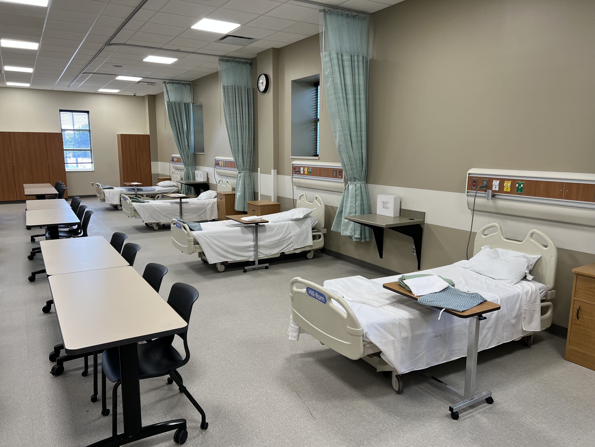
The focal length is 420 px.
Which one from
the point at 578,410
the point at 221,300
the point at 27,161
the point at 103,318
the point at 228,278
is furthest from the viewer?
the point at 27,161

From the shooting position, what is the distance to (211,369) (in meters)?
2.91

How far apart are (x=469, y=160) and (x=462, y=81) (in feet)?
2.45

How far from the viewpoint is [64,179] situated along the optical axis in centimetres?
1177

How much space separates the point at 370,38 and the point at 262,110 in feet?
8.19

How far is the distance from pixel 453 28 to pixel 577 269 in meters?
2.47

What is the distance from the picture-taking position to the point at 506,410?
8.04 ft

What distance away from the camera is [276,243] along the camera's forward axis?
5.46 metres

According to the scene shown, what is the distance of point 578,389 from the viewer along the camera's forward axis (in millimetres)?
2662

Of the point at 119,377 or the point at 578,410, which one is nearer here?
the point at 119,377

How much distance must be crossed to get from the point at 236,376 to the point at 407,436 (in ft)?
3.84

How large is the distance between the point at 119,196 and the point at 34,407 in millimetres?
8134

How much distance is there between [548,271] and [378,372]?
1.57 metres

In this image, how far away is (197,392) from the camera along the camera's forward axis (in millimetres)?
2629

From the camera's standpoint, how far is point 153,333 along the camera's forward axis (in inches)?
74.4

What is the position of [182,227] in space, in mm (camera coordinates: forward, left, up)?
(5262, 1441, -51)

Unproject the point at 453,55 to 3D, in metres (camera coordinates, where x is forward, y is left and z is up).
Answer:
(3.99, -1.49, 1.60)

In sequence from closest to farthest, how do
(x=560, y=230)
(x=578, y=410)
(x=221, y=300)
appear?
(x=578, y=410) < (x=560, y=230) < (x=221, y=300)

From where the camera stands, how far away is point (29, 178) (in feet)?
37.1

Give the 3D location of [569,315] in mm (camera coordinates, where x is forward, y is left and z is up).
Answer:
(2988, -1941, -656)

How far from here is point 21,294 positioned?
14.3 feet

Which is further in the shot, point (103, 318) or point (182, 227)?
point (182, 227)

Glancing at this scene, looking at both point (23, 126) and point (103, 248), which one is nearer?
point (103, 248)
